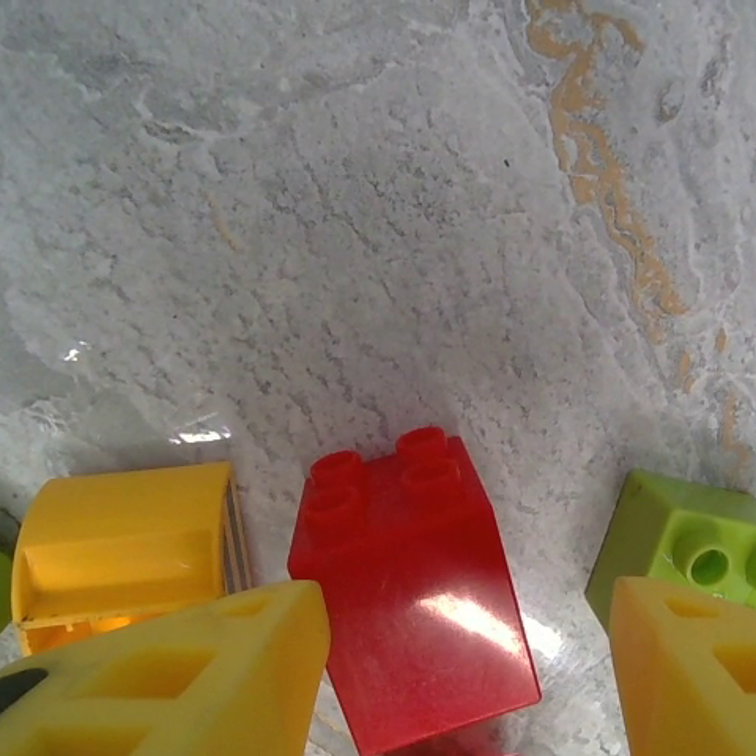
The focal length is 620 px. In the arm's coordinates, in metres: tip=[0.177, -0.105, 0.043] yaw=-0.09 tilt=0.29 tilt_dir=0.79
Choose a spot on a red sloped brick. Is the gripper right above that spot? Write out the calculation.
Red sloped brick: pixel (410, 581)
Where the gripper would land: (463, 604)
Gap right in the image ≈ -0.007 m
Gap up in the image ≈ 0.004 m
Image right, in the arm's axes = (cos(yaw), sin(yaw)) = (cos(-0.09), sin(-0.09)) = (0.996, -0.090)
Image up, in the arm's axes = (-sin(yaw), cos(yaw)) = (0.090, 0.996)
Move = gap right · image right + gap up · image up = -0.007 · (0.996, -0.090) + 0.004 · (0.090, 0.996) = (-0.007, 0.005) m
New position = tip + move = (0.177, -0.105) + (-0.007, 0.005) = (0.170, -0.100) m
Distance to move = √((-0.007)² + 0.005²) = 0.009 m
Lined up (within 0.02 m)? 0.009 < 0.02, so yes
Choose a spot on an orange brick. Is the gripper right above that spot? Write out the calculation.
Orange brick: pixel (118, 552)
Where the gripper would land: (463, 604)
Gap right in the image ≈ -0.054 m
Gap up in the image ≈ 0.005 m
Image right, in the arm's axes = (cos(yaw), sin(yaw)) = (cos(-0.09), sin(-0.09)) = (0.996, -0.090)
Image up, in the arm's axes = (-sin(yaw), cos(yaw)) = (0.090, 0.996)
Move = gap right · image right + gap up · image up = -0.054 · (0.996, -0.090) + 0.005 · (0.090, 0.996) = (-0.053, 0.010) m
New position = tip + move = (0.177, -0.105) + (-0.053, 0.010) = (0.124, -0.095) m
Distance to move = √((-0.053)² + 0.010²) = 0.054 m
Lined up (within 0.02 m)? 0.054 ≥ 0.02, so no
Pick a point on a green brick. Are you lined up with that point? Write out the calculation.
Green brick: pixel (703, 542)
Where the gripper would land: (463, 604)
Gap right in the image ≈ 0.046 m
Gap up in the image ≈ 0.001 m
Image right, in the arm's axes = (cos(yaw), sin(yaw)) = (cos(-0.09), sin(-0.09)) = (0.996, -0.090)
Image up, in the arm's axes = (-sin(yaw), cos(yaw)) = (0.090, 0.996)
Move = gap right · image right + gap up · image up = 0.046 · (0.996, -0.090) + 0.001 · (0.090, 0.996) = (0.046, -0.003) m
New position = tip + move = (0.177, -0.105) + (0.046, -0.003) = (0.223, -0.108) m
Distance to move = √(0.046² + (-0.003)²) = 0.046 m
Lined up (within 0.02 m)? 0.046 ≥ 0.02, so no
